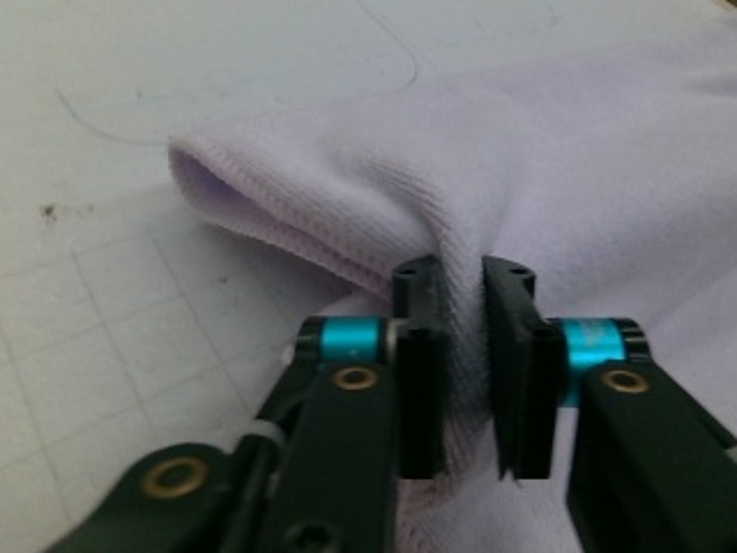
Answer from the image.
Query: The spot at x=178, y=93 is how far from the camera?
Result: 18.7 centimetres
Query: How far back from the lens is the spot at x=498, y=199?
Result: 14.2 centimetres
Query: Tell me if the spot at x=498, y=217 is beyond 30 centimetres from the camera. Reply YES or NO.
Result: NO
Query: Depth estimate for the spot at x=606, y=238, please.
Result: 15.0 centimetres
